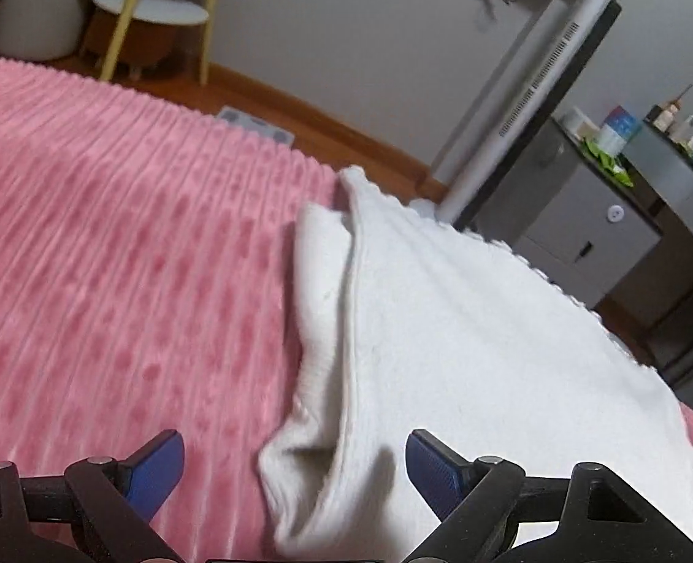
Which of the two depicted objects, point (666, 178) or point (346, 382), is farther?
point (666, 178)

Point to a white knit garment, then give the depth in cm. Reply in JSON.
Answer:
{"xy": [463, 351], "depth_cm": 25.8}

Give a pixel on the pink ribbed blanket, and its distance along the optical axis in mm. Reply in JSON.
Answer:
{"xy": [16, 264], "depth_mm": 171}

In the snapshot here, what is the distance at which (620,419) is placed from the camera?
291mm

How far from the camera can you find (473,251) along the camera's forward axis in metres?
0.351

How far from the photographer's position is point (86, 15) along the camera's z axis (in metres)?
1.170

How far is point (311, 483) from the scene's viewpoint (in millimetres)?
165

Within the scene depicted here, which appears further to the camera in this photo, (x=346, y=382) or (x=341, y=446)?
(x=346, y=382)

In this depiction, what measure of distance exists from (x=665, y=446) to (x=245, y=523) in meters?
0.368

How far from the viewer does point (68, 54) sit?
1.258m

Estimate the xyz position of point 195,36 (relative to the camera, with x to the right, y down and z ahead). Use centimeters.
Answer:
(-50.4, -88.7, 140.7)

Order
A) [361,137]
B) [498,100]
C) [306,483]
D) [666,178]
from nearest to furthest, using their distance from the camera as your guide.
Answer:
[306,483] → [666,178] → [498,100] → [361,137]

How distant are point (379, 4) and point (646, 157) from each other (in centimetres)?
99.6

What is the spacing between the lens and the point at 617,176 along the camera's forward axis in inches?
47.92

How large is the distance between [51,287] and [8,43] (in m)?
1.541

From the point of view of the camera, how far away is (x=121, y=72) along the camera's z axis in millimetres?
1323

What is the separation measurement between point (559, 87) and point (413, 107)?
559 millimetres

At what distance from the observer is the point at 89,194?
218 millimetres

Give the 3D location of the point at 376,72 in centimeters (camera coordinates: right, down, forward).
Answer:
(11.8, -73.2, 148.9)
